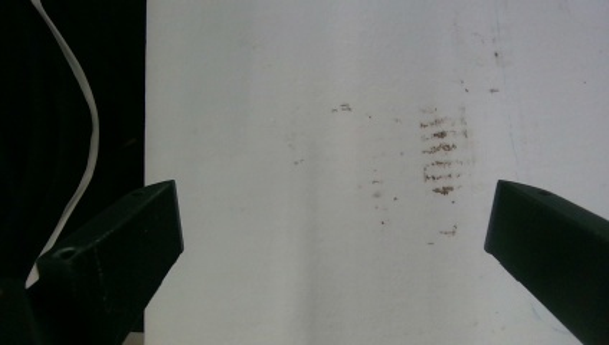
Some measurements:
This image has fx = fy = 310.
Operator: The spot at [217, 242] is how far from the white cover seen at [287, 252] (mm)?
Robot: 56 millimetres
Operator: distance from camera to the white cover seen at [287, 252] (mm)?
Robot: 245 millimetres
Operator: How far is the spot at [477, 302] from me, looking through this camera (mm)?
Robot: 245 millimetres
